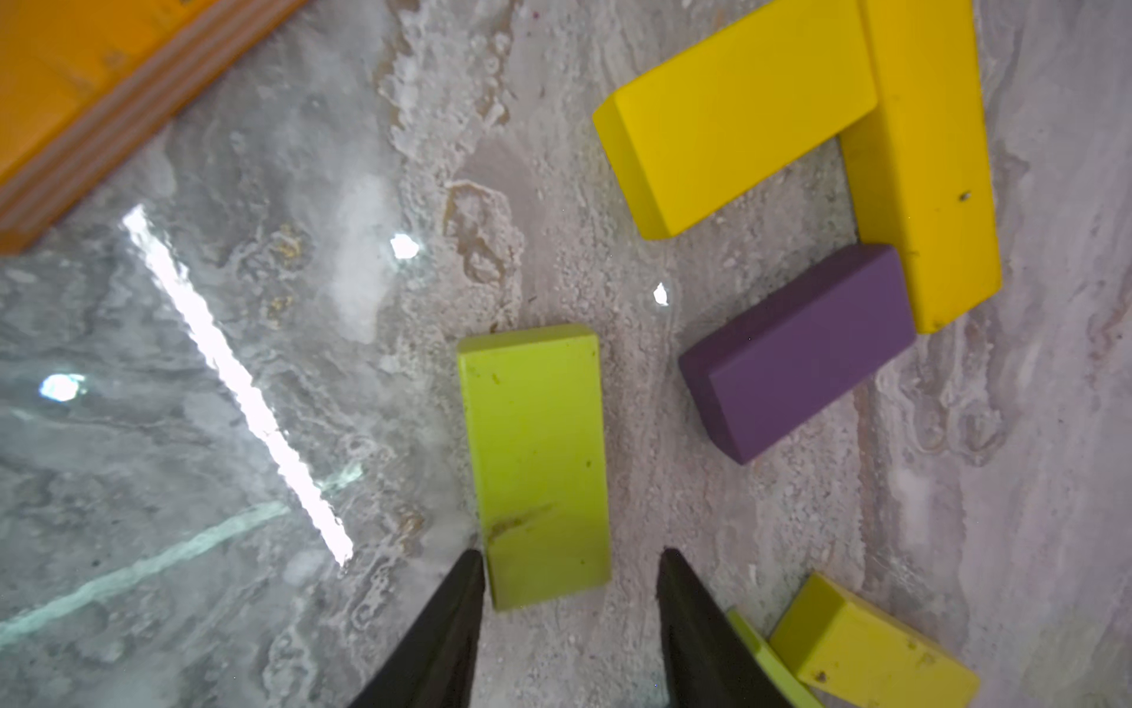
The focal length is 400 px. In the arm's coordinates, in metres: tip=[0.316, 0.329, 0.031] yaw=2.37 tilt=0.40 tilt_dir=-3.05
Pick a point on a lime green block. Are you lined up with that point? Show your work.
Lime green block: at (535, 466)
Where the gripper would land: (568, 573)
Gap right in the picture ~ -0.008 m
Gap up in the picture ~ 0.027 m
Picture right, in the arm's axes = (cos(yaw), sin(yaw)) = (cos(2.37), sin(2.37)) = (-0.717, 0.697)
Picture up, in the arm's axes = (-sin(yaw), cos(yaw)) = (-0.697, -0.717)
Move = gap right * picture right + gap up * picture up = -0.008 * (-0.717, 0.697) + 0.027 * (-0.697, -0.717) = (-0.013, -0.025) m
New position = tip + move = (0.316, 0.329) + (-0.013, -0.025) = (0.303, 0.304) m
Distance to move = sqrt((-0.013)**2 + (-0.025)**2) = 0.028 m
Lined up (within 0.02 m)? 0.028 >= 0.02, so no
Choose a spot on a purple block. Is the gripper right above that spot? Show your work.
Purple block: at (796, 350)
Where the gripper would land: (568, 573)
Gap right in the picture ~ 0.059 m
Gap up in the picture ~ 0.049 m
Picture right, in the arm's axes = (cos(yaw), sin(yaw)) = (cos(2.37), sin(2.37)) = (-0.717, 0.697)
Picture up, in the arm's axes = (-sin(yaw), cos(yaw)) = (-0.697, -0.717)
Move = gap right * picture right + gap up * picture up = 0.059 * (-0.717, 0.697) + 0.049 * (-0.697, -0.717) = (-0.076, 0.006) m
New position = tip + move = (0.316, 0.329) + (-0.076, 0.006) = (0.240, 0.335) m
Distance to move = sqrt((-0.076)**2 + 0.006**2) = 0.076 m
Lined up (within 0.02 m)? 0.076 >= 0.02, so no
